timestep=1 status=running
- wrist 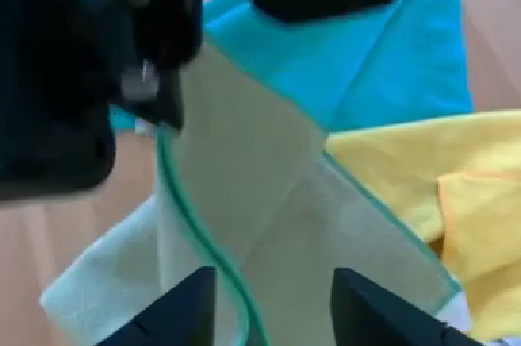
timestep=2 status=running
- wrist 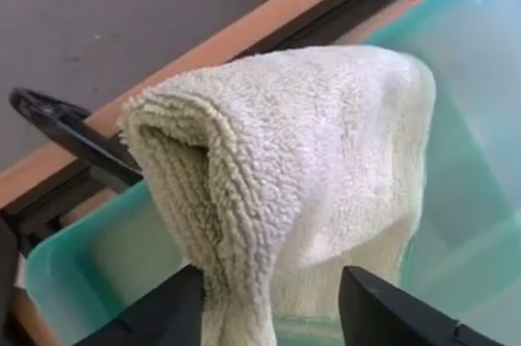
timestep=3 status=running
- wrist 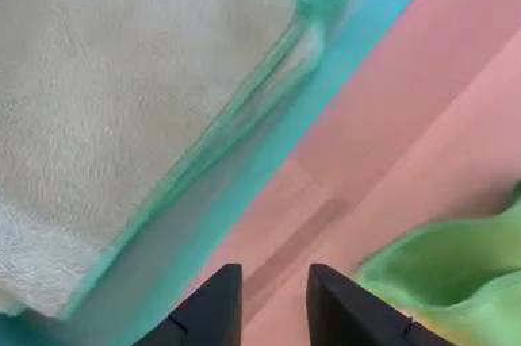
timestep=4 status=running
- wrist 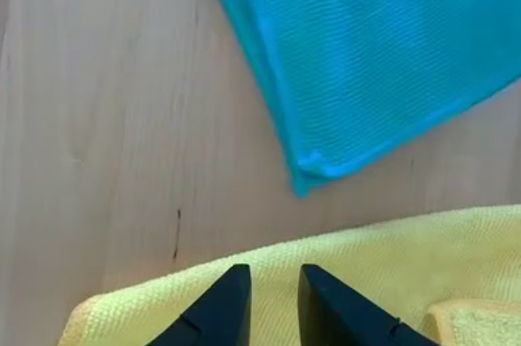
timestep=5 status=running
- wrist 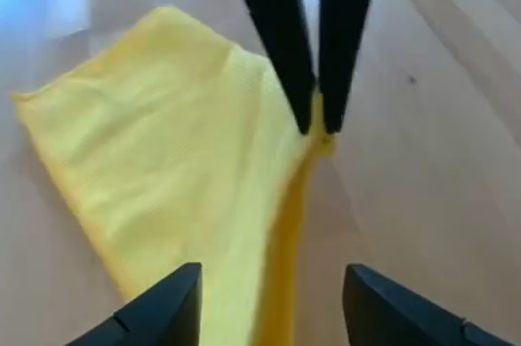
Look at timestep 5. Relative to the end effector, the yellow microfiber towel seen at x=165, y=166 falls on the left.
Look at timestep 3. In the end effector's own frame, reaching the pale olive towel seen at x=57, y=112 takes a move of 9 cm left, 3 cm up and 10 cm forward.
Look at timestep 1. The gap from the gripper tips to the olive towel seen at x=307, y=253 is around 18 cm.
